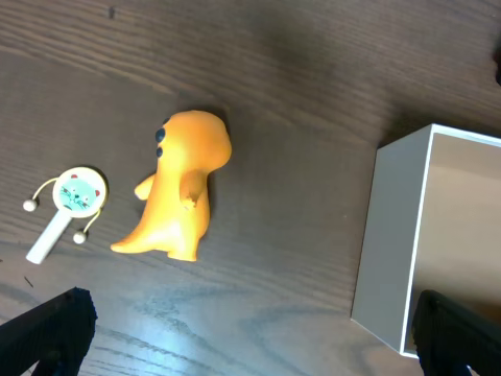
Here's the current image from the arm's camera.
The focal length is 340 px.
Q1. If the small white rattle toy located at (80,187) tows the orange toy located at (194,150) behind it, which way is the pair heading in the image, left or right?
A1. left

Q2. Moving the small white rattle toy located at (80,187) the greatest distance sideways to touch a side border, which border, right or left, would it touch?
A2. right

